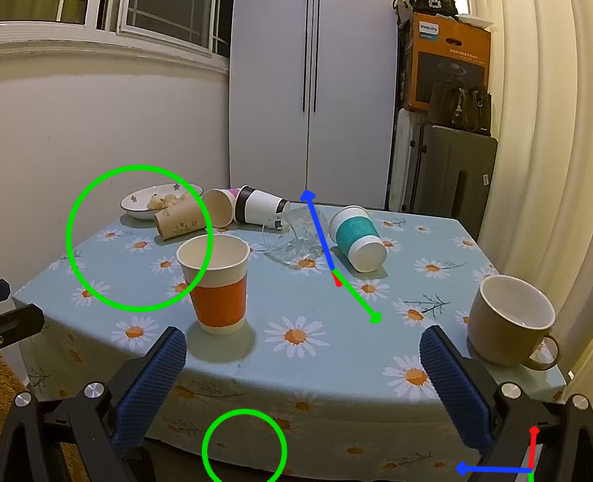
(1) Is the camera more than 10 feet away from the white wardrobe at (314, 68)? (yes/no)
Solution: No.
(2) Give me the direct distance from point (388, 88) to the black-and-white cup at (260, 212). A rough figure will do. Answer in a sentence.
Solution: The 3D distance between point (388, 88) and the black-and-white cup at (260, 212) comes to 5 feet.
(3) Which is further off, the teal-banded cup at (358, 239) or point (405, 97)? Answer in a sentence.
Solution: Depth comparison of the teal-banded cup at (358, 239) and point (405, 97): the farther is point (405, 97).
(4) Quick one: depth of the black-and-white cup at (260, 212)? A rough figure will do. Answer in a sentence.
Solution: In this image, the depth of the black-and-white cup at (260, 212) is roughly 2 feet.
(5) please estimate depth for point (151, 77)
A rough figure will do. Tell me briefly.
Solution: Looking through the camera, point (151, 77) is about 3 feet away.
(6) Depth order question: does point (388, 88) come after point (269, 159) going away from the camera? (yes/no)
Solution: No.
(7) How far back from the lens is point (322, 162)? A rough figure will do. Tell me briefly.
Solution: Point (322, 162) is at a depth of 6 feet.
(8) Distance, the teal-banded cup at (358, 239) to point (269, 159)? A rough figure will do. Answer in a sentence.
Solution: The estimated distance from point (269, 159) to the teal-banded cup at (358, 239) is 5 feet.
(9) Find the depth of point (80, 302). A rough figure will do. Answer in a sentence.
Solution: In this image, the depth of point (80, 302) is roughly 1 foot.
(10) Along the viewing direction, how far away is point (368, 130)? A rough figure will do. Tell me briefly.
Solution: Judging by eye, point (368, 130) is 5 feet from the camera.
